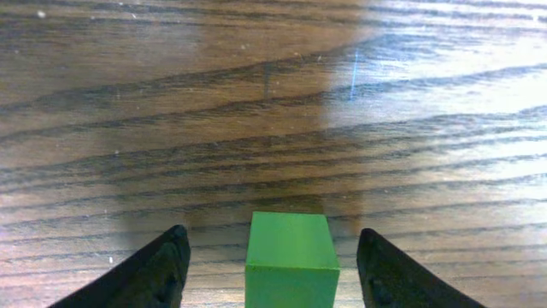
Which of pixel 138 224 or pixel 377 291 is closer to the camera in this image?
pixel 377 291

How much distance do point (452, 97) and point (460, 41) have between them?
0.052ft

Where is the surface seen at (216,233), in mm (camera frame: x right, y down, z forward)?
(-20, 28, 102)

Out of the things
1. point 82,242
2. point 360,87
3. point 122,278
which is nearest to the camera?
point 122,278

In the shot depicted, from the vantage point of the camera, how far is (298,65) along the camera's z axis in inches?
3.19

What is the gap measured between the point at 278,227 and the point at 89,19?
8.1cm

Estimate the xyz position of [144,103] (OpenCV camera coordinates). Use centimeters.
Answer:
(-3.9, -1.6, 8.5)

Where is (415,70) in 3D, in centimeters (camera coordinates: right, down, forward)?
(4.2, -2.5, 8.1)

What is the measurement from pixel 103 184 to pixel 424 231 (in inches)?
4.50

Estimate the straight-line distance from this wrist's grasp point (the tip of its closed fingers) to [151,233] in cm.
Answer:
4.5

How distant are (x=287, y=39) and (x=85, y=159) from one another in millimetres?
75

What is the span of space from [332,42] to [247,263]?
6.6 cm

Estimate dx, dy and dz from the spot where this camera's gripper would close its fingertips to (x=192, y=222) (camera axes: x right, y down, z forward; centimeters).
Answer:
(-2.9, -0.7, 0.1)

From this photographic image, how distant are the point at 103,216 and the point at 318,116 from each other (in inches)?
3.26

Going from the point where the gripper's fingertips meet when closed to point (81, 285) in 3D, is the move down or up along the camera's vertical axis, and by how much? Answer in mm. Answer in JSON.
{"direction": "down", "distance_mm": 21}

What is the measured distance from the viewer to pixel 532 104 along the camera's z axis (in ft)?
0.278

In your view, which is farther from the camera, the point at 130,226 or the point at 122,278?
the point at 130,226

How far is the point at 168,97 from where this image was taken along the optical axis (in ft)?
0.276

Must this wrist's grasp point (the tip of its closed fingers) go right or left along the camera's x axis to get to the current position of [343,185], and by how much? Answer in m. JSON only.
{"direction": "right", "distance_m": 0.024}

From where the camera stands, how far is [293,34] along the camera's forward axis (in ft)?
0.256

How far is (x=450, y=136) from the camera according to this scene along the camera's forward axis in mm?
89

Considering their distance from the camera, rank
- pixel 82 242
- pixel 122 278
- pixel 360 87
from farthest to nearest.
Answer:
pixel 82 242
pixel 360 87
pixel 122 278

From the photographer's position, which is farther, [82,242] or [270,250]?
[82,242]

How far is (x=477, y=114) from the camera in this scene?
86 millimetres

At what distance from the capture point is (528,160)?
9.1 cm

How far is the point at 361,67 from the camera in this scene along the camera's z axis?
8.1 centimetres

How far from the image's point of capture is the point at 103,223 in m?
0.101
